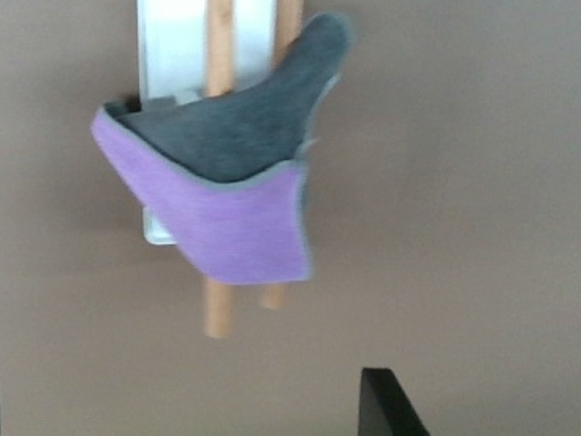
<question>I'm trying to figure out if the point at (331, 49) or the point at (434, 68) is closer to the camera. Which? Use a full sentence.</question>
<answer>Of the point at (331, 49) and the point at (434, 68), the camera is closer to the point at (331, 49).</answer>
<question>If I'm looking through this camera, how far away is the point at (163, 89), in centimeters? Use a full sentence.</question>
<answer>From the lens, the point at (163, 89) is about 42.6 centimetres away.</answer>
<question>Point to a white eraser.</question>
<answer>I can't find the white eraser in this picture.</answer>
